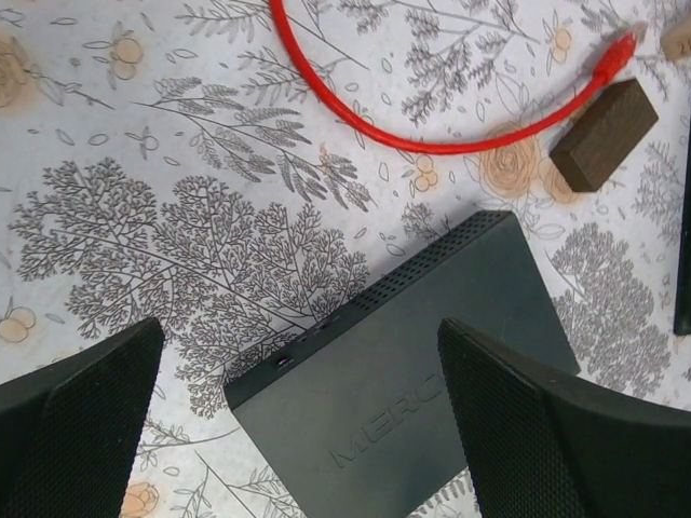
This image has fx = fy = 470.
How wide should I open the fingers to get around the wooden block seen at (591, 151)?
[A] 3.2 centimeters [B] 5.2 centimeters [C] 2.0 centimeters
A

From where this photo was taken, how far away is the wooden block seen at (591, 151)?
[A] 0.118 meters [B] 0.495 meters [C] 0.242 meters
C

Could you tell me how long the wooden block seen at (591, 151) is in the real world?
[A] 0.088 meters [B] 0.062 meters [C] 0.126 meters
B

